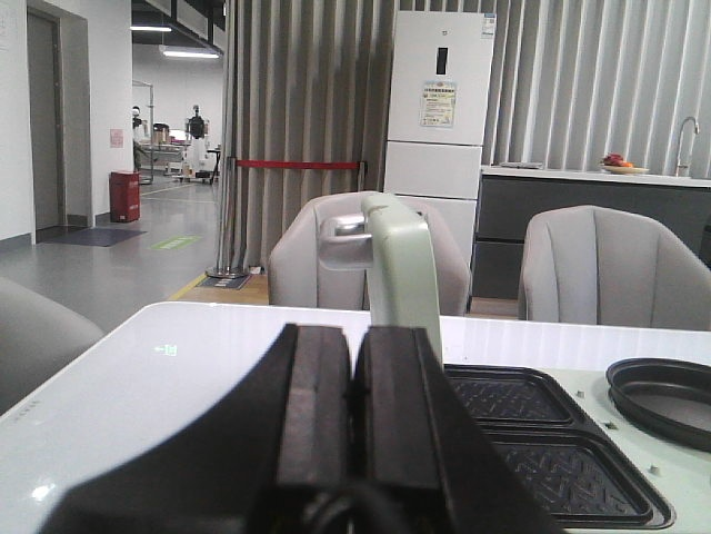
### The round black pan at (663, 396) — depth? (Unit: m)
0.544

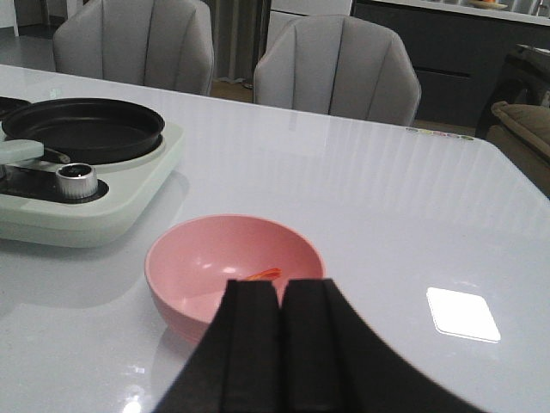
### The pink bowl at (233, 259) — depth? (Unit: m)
0.368

